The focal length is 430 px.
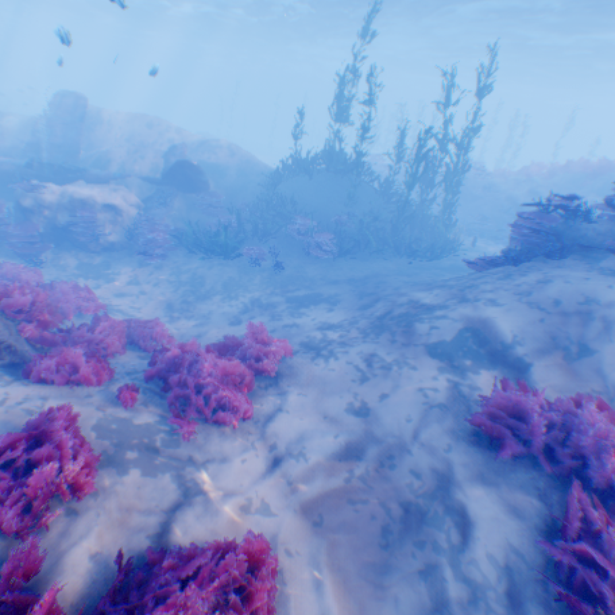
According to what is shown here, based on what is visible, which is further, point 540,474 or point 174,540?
point 540,474

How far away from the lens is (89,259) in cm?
1468

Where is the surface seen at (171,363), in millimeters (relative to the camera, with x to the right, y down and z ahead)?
(-2241, 887, 7025)

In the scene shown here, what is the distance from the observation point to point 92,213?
1445 cm

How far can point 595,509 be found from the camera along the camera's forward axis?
16.3ft

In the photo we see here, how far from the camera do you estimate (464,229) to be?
71.2ft

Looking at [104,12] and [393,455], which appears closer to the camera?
[393,455]

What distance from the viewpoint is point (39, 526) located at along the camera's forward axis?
147 inches

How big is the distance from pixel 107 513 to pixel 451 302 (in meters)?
7.32

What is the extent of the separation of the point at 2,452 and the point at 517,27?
38905 mm

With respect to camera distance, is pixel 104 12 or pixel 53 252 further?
pixel 104 12

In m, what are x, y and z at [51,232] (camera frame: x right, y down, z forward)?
(-9.20, -2.72, 14.69)

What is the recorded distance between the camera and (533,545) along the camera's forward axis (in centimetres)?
490

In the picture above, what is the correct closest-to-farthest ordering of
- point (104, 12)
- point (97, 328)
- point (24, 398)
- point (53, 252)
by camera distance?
point (24, 398)
point (97, 328)
point (53, 252)
point (104, 12)

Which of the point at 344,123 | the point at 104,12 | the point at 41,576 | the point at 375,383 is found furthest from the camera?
the point at 104,12

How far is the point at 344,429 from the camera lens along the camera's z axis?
646cm

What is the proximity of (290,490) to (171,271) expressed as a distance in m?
10.6

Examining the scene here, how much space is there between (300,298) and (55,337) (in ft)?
21.5

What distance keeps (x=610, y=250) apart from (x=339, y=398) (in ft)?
21.0

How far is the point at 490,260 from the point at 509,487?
6.45 metres

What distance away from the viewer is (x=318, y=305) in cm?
1184

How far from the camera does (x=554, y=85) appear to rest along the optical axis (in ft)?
174

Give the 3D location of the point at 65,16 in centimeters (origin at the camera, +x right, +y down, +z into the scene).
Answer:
(-3124, -3751, 5045)
